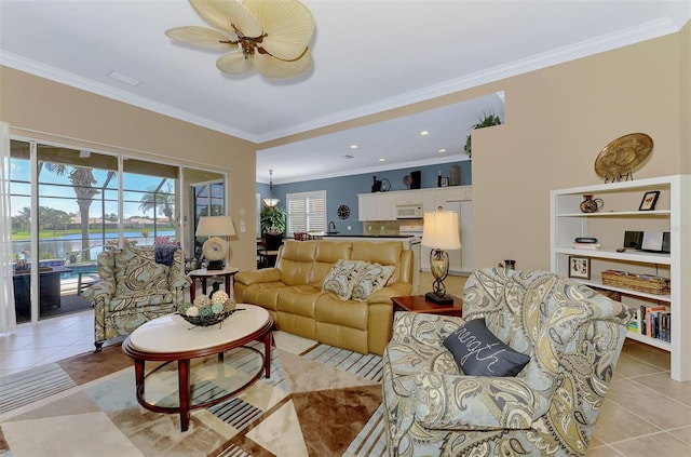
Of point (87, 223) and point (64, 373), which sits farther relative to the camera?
point (87, 223)

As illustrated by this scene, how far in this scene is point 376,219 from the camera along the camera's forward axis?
7781 millimetres

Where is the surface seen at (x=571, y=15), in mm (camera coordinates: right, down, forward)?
(1889, -1776, 2389)

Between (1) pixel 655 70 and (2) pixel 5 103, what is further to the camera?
(2) pixel 5 103

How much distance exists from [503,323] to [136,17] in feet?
11.5

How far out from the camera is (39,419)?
1.76 m

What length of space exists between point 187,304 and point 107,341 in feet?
5.38

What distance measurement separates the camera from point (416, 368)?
1.43 meters

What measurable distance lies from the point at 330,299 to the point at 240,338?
1.05 metres

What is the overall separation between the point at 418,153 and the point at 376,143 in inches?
54.7

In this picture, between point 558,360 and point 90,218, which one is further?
point 90,218

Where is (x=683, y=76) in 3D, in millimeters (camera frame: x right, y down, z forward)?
(2801, -1260, 2367)

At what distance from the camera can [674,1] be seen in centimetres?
222

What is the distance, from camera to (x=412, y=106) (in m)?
3.83

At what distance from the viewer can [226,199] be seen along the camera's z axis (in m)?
5.14

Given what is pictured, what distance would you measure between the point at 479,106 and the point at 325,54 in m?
2.21

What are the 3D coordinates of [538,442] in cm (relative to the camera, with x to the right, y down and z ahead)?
(76, 84, 112)

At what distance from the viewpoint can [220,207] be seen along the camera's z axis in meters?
5.20

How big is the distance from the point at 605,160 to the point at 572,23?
1.23 m

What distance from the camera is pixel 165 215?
450 cm

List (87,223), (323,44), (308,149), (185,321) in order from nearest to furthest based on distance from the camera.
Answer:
(185,321) < (323,44) < (87,223) < (308,149)

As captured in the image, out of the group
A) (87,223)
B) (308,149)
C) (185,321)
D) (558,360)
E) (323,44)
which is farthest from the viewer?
(308,149)

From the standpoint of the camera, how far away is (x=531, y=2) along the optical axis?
7.38 feet
